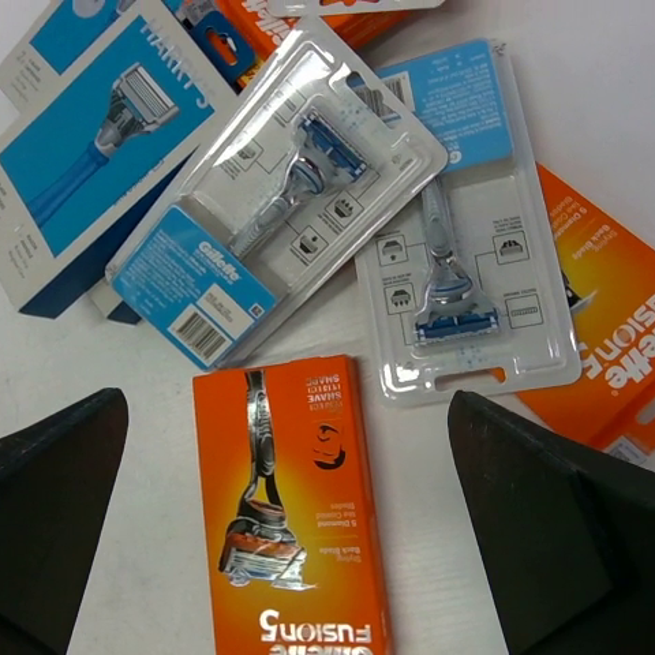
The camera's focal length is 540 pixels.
In a straight line, is the orange box at (x=288, y=508) within 3 inches of where the gripper's fingertips are?
=> nope
Is it at most 4 inches in a straight line from the gripper's fingertips to the Gillette blister pack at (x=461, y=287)?
=> nope
